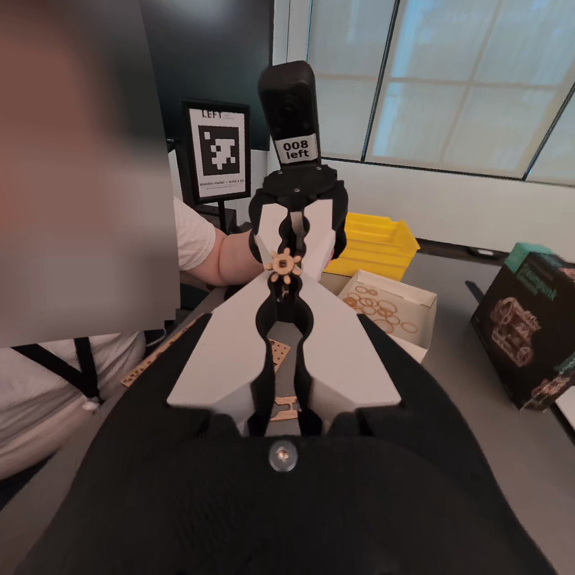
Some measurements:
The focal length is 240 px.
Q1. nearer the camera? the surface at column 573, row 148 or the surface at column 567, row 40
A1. The surface at column 567, row 40.

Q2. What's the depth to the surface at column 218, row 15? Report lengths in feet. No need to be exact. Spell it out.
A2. Four feet.

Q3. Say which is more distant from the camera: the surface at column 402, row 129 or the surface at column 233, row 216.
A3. The surface at column 402, row 129.

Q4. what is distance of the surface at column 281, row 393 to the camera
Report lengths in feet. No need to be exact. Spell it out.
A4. One foot.

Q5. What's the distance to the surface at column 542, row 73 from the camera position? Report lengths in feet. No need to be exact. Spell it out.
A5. Seven feet.

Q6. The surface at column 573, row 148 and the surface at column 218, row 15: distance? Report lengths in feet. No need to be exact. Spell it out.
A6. Ten feet.

